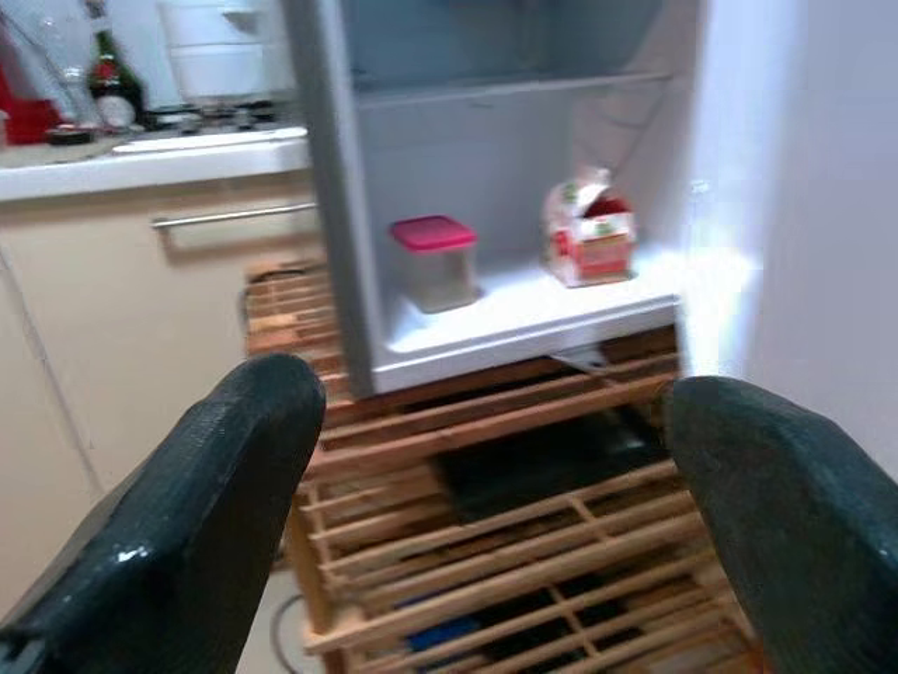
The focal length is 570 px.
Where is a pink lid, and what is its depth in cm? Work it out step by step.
Position in the image: (434, 233)
Edge pixels: (394, 237), (473, 231)
Apparent size = sqrt((473 - 394)^2 + (237 - 231)^2) = 79 px
Actual size: about 7.1 cm
Distance from the camera = focal length * actual size / apparent size = 570 * 7.1 / 79 = 51.2 cm
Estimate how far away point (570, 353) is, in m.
0.493
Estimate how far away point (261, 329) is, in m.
0.587
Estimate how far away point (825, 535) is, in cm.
6.3
